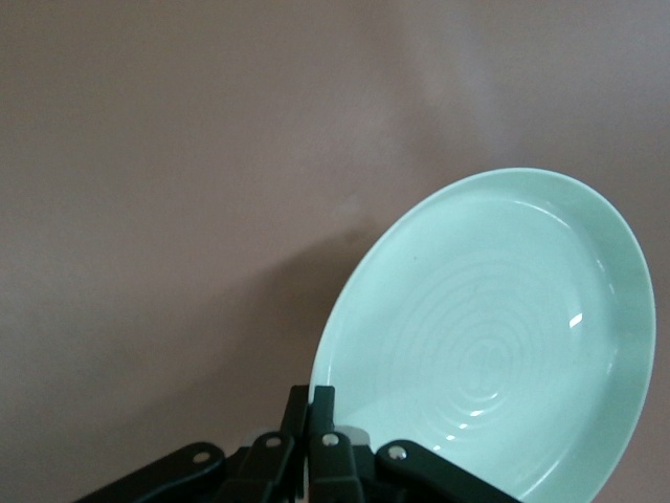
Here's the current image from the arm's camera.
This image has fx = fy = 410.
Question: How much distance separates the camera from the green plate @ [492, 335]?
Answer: Approx. 17.9 centimetres

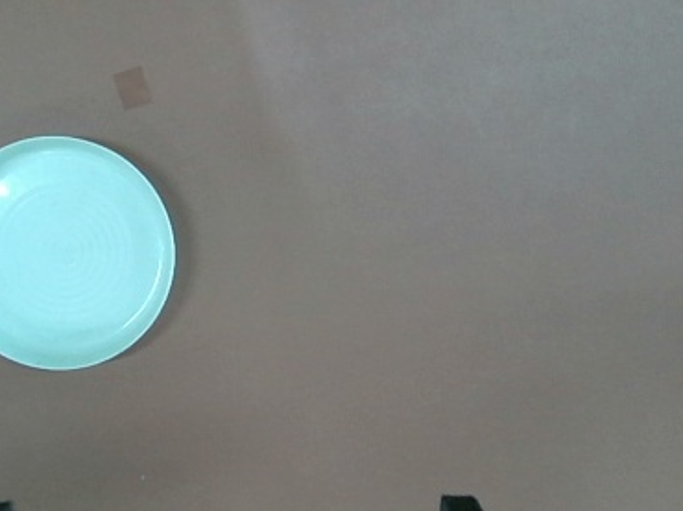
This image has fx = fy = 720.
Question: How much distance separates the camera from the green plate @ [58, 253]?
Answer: Approx. 55.7 centimetres

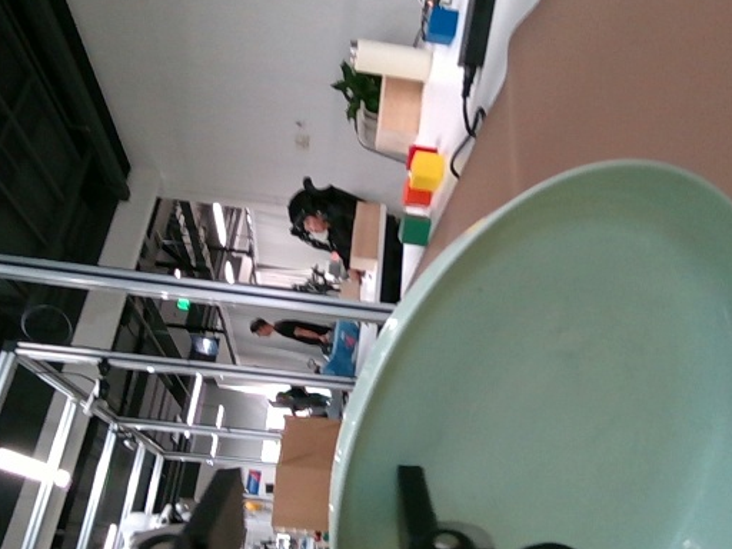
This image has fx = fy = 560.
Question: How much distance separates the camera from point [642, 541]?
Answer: Approx. 19.2 centimetres

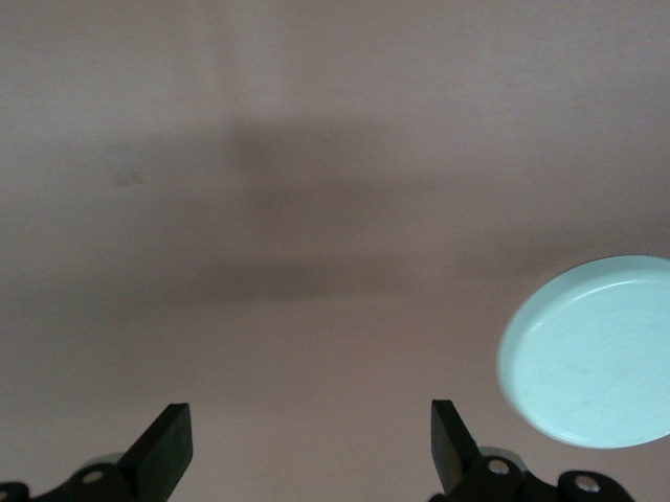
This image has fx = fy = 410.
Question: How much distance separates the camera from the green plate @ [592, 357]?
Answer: Approx. 32.2 centimetres

